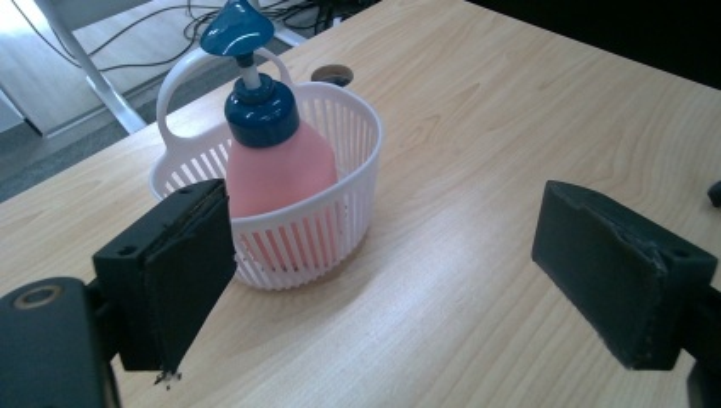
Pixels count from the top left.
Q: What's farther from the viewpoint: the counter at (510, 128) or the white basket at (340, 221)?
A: The counter
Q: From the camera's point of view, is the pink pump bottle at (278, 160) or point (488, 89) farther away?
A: Point (488, 89)
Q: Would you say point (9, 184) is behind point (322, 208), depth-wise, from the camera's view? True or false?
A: True
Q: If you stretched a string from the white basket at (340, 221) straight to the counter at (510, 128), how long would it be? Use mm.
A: Approximately 221 mm
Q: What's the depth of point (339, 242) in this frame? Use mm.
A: Approximately 246 mm
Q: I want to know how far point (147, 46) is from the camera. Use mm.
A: Approximately 1701 mm
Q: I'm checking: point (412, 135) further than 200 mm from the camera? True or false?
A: True
